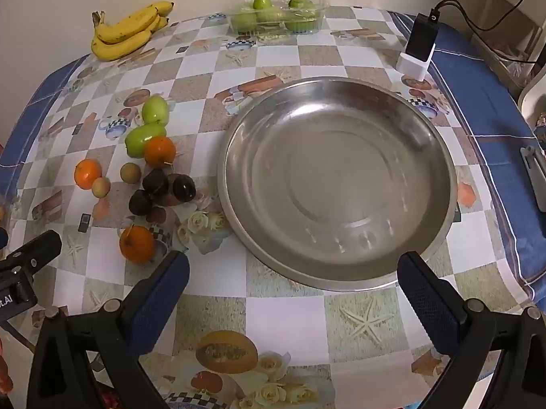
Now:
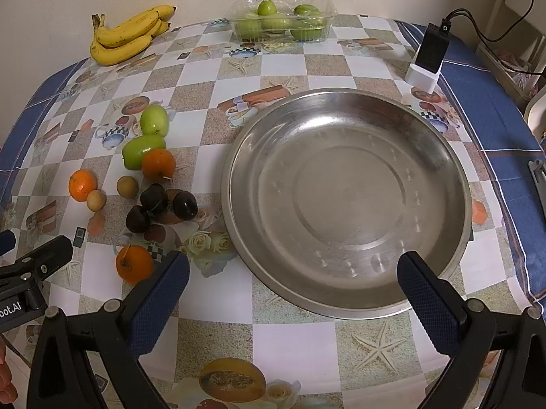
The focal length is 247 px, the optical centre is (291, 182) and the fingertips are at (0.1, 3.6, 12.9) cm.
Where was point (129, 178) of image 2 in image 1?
[131, 165]
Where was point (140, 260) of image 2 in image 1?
[142, 239]
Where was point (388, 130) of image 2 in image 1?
[376, 116]
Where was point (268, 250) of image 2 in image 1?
[262, 227]
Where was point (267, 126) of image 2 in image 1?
[260, 114]
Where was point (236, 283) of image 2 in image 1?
[231, 258]
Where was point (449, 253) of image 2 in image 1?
[434, 231]
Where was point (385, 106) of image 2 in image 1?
[372, 93]
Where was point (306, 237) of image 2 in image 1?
[297, 215]
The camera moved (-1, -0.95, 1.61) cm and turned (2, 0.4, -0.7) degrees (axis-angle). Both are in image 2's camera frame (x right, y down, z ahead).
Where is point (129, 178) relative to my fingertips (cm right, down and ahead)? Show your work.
Match in image 1: (131, 165)
Lens distortion: too large to triangulate
Depth: about 22.7 cm
Right of the camera: about -17.7 cm
Down from the camera: about -0.5 cm
Offset = (right, down, depth) - fingertips = (-17.7, -0.5, 22.7) - (0.1, 3.6, 12.9) = (-17.8, -4.1, 9.8) cm
Would the fingertips close on that exact spot? no
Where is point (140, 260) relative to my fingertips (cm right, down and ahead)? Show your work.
Match in image 1: (142, 239)
Lens distortion: too large to triangulate
Depth: about 17.6 cm
Right of the camera: about -13.0 cm
Down from the camera: about 6.7 cm
Offset = (right, down, depth) - fingertips = (-13.0, 6.7, 17.6) - (0.1, 3.6, 12.9) = (-13.1, 3.1, 4.7) cm
Would the fingertips close on that exact spot? no
